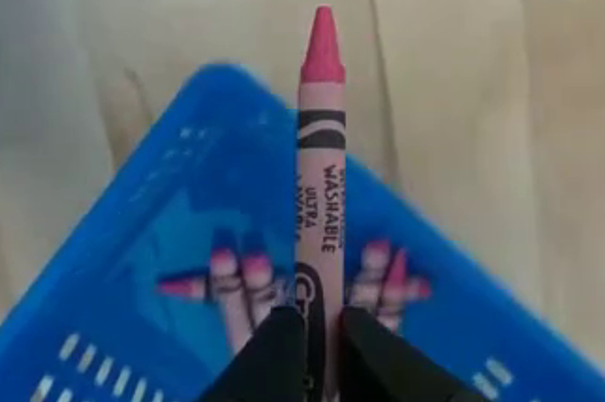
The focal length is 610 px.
From fingertips to the pink-red crayon at x=322, y=72, what's the distance (centimetres)?
The fingertips are 4.5 centimetres from the pink-red crayon at x=322, y=72.

In the tool frame, what's the up-or-down component of the offset to the blue tray at x=106, y=354 from the tool axis (centimetres)?
Looks like 5.7 centimetres down.

how far till the fingertips are even with the blue tray at x=106, y=354
(in centimetres)
Approximately 8.1 centimetres.

Measure the sideways offset of the blue tray at x=106, y=354 from the jaws. (in centimetres)
For the blue tray at x=106, y=354: 6.6 centimetres left.

